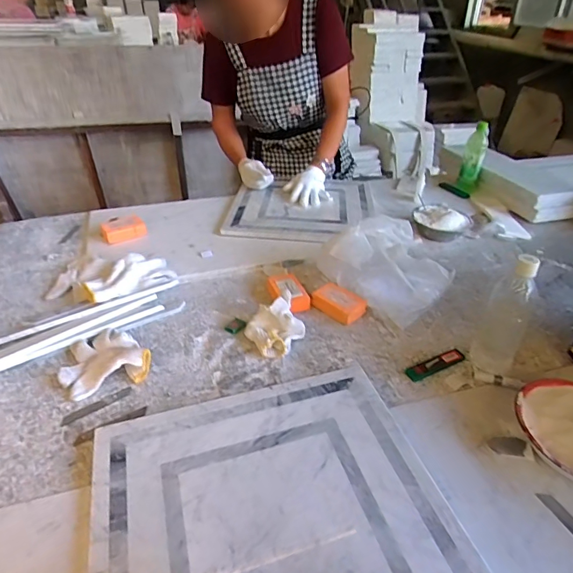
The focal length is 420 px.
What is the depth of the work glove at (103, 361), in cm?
66.2
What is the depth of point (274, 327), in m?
0.695
